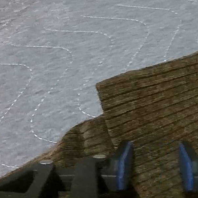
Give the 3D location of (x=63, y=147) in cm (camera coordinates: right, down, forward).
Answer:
(-2.7, 3.5, 17.7)

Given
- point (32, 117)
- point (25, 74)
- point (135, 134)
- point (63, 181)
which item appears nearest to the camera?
point (63, 181)

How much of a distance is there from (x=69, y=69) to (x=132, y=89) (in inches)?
5.13

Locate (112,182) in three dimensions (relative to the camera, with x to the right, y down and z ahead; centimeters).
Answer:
(0.5, 3.6, 10.3)

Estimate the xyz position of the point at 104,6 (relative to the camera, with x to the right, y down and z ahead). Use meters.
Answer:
(0.004, -0.135, 0.349)

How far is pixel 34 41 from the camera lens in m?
0.322

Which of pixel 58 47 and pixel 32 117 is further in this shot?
pixel 58 47

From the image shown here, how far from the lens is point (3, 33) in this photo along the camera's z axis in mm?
343

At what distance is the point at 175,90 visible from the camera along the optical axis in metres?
0.171

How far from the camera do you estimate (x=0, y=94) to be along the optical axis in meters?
0.275

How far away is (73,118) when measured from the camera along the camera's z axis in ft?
0.802

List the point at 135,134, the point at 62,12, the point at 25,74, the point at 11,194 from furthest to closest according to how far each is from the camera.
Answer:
the point at 62,12 → the point at 25,74 → the point at 135,134 → the point at 11,194

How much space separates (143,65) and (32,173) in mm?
206

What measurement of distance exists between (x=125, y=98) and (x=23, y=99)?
144 millimetres

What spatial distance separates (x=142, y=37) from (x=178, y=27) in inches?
2.13

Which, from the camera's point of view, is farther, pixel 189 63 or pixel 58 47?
pixel 58 47

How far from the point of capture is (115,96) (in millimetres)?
167

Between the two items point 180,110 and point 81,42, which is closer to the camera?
point 180,110

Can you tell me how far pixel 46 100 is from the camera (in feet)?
0.858

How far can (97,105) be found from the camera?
250 millimetres

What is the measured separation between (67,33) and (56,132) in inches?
5.71

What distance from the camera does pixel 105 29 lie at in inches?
12.53

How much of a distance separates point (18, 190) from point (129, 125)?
9.2 centimetres
